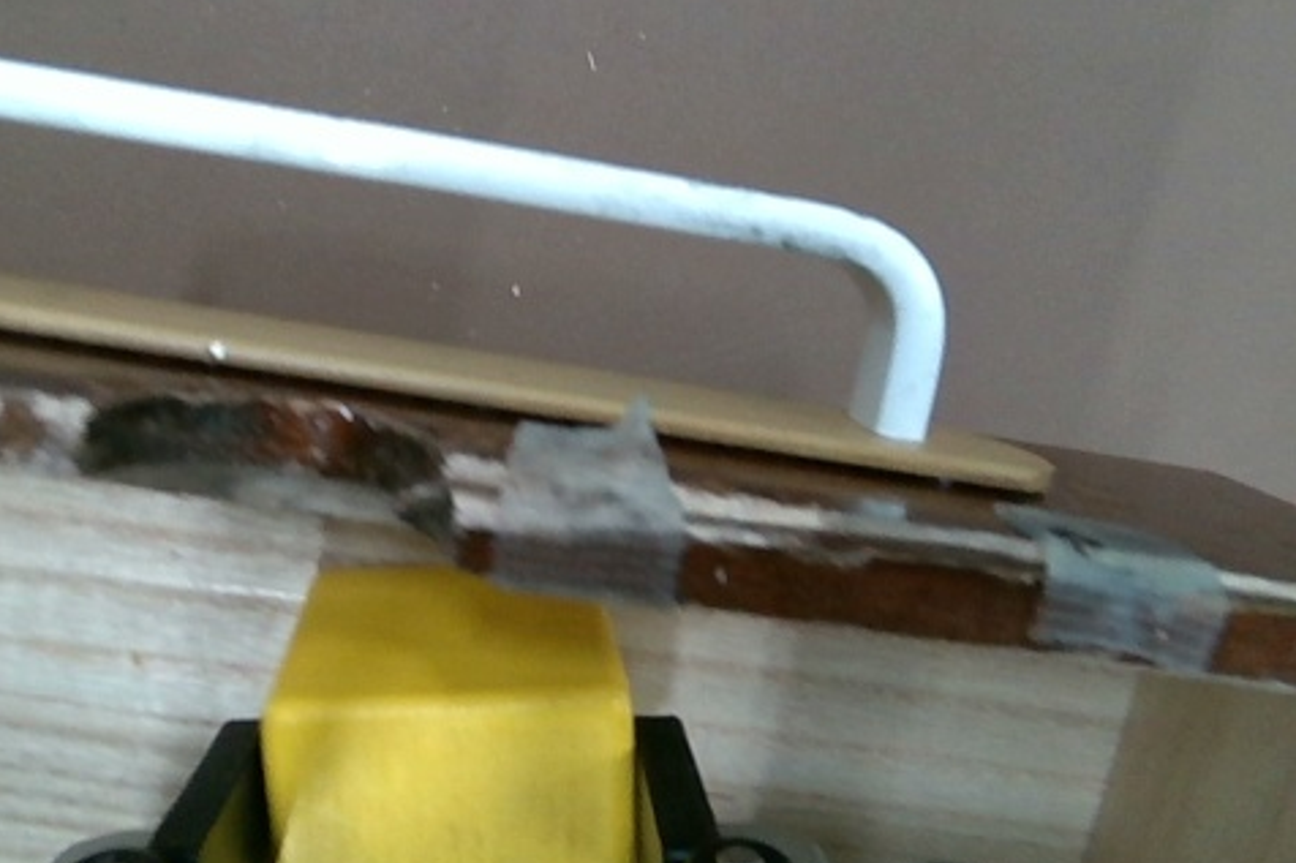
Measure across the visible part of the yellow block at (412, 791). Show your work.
Actual span ≈ 4.9 cm
Edge pixels: (267, 799), (637, 781)
Span in the image = √((637 - 267)² + (799 - 781)²) = 370 px
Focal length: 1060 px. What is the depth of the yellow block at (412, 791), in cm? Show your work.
Distance from the camera = focal length · actual span / span in the image = 1060 · 4.9 / 370 = 14.0 cm
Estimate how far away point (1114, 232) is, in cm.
29.4
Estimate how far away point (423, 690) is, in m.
0.139
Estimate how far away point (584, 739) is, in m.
0.137
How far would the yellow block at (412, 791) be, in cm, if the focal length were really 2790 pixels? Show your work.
Distance from the camera = focal length · actual span / span in the image = 2790 · 4.9 / 370 = 36.9 cm
